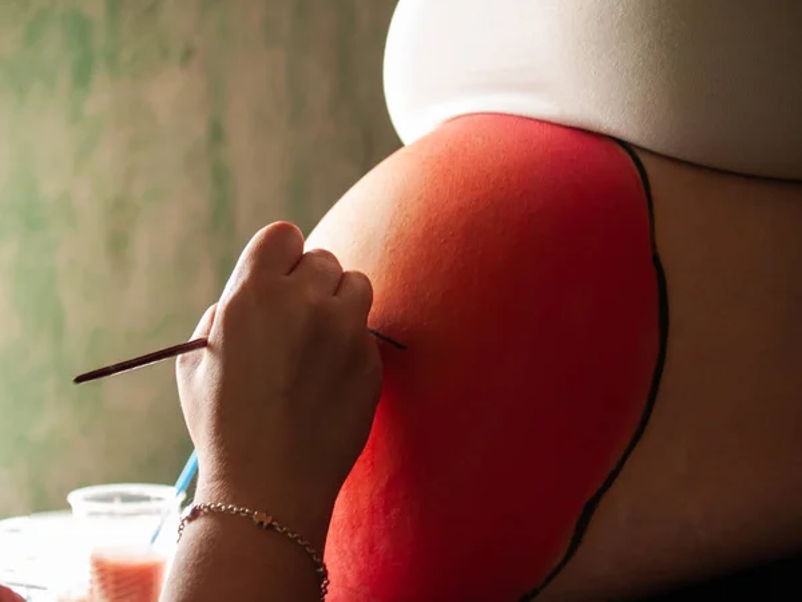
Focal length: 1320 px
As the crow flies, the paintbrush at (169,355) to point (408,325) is 10.1 centimeters.
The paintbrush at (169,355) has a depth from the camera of 55.0 centimeters.
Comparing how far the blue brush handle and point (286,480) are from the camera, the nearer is point (286,480).
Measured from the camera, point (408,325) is 55.6 centimeters away.
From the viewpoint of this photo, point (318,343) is 54.7 centimeters away.
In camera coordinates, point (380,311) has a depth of 56.6 centimeters.
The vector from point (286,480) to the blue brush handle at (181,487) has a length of 17.6 centimeters.
